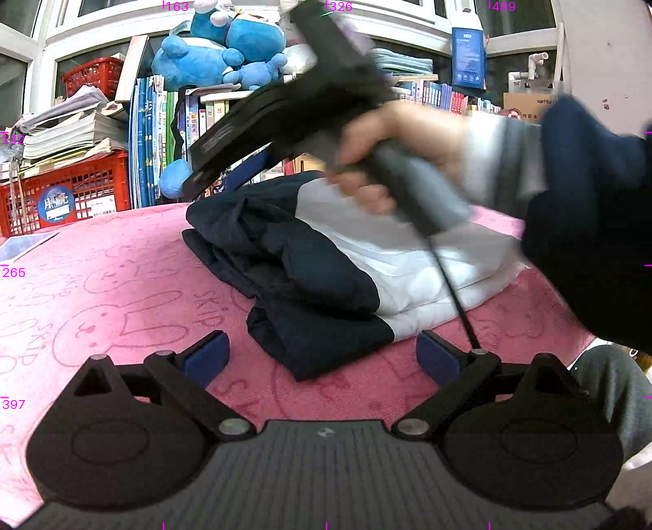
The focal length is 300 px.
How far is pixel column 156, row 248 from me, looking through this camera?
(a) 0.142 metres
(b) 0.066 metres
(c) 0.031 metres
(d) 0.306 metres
(d)
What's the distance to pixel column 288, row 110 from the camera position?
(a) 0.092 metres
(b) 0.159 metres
(b)
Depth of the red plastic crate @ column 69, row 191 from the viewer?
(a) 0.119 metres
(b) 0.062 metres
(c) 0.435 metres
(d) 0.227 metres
(c)
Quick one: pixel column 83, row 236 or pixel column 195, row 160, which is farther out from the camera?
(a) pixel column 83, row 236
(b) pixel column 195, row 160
(a)
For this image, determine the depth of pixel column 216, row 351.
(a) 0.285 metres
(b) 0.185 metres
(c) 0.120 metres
(c)
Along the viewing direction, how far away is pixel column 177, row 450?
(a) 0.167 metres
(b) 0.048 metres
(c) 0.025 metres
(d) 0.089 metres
(b)
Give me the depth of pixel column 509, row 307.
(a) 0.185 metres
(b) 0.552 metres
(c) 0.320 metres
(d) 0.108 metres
(a)
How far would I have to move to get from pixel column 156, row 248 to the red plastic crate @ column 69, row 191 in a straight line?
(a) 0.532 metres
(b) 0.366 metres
(b)
